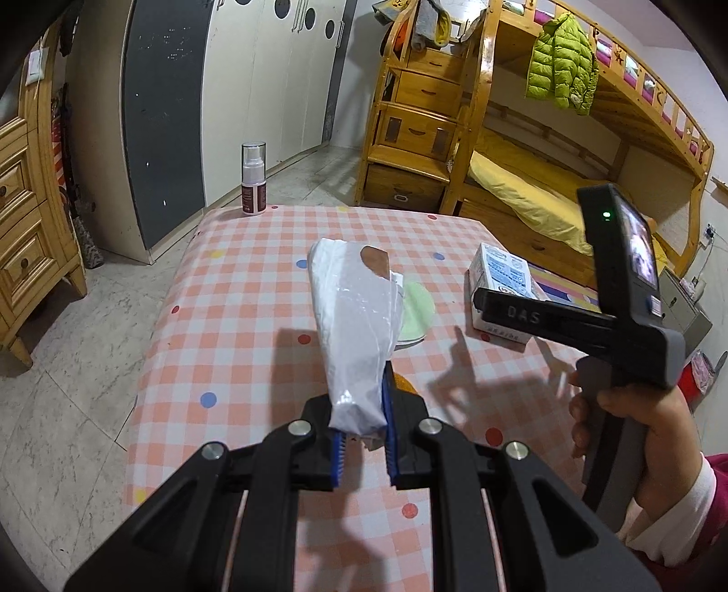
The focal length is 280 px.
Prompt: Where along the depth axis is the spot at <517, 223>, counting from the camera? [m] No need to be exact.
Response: Around 1.19 m

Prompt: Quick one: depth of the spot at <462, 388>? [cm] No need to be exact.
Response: Around 20 cm

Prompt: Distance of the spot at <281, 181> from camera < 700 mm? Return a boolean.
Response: False

